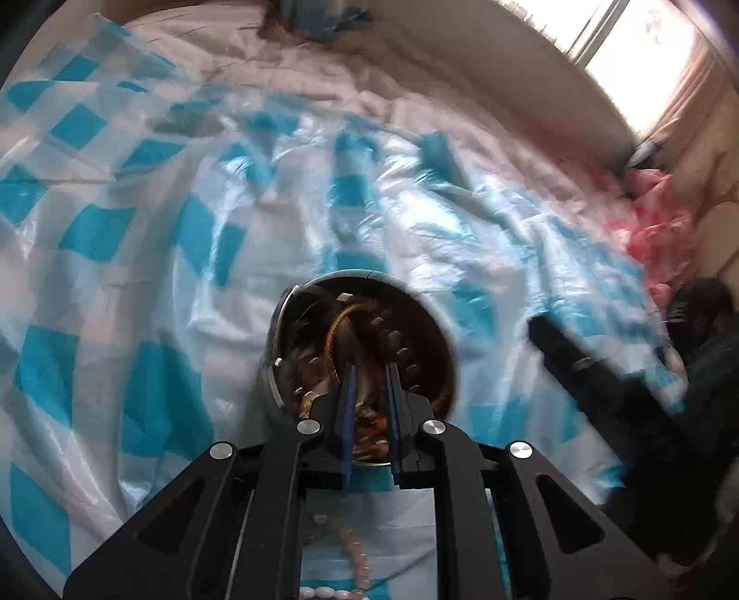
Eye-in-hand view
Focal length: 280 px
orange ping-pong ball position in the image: not in frame
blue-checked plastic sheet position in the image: x=138, y=231
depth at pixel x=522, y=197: 0.41 m
